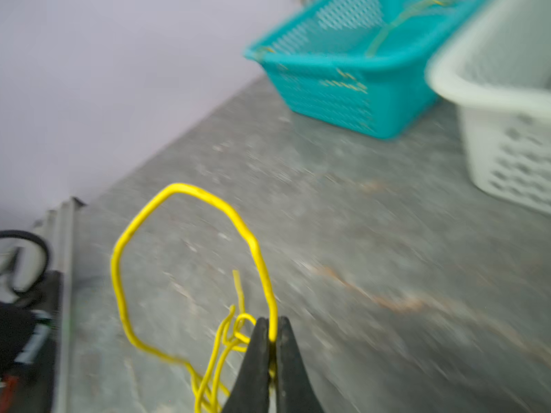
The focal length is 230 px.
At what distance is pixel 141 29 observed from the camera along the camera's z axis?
0.43m

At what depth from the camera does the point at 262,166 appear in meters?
0.33

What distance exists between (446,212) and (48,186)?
65.9 cm

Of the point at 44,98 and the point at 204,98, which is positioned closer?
the point at 44,98

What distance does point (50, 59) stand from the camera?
1.243ft

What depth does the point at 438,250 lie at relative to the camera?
0.18 m

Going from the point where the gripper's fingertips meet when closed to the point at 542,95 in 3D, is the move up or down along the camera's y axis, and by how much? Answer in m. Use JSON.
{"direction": "up", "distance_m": 0.095}

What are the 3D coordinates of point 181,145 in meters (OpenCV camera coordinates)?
(-0.194, -0.120, 0.471)

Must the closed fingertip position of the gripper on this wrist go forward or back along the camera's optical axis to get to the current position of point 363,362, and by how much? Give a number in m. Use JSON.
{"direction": "forward", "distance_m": 0.063}

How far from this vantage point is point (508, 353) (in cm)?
13.9

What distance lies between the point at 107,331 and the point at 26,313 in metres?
0.09

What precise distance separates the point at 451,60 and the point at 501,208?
0.12 metres

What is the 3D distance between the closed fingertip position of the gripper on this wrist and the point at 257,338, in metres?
0.02

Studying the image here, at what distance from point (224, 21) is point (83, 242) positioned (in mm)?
512

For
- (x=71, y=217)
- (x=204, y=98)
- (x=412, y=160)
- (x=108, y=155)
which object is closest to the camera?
(x=412, y=160)

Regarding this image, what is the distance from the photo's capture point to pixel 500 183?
0.17 m

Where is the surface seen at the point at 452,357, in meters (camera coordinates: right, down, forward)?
(0.107, 0.086, 0.146)

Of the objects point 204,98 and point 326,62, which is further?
point 204,98

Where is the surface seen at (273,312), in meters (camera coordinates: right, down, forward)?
(-0.001, 0.041, 0.098)

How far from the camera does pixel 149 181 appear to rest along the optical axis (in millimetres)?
426

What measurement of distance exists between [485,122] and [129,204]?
466mm

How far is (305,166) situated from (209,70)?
395 mm

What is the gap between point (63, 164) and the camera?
0.45 m

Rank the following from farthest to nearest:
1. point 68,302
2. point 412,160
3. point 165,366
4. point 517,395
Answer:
point 68,302 → point 412,160 → point 165,366 → point 517,395

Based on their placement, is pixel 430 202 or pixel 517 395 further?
pixel 430 202

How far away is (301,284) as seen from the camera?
0.20 meters

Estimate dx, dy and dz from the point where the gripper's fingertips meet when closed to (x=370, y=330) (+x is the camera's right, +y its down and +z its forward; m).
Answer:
(0.070, 0.035, 0.073)
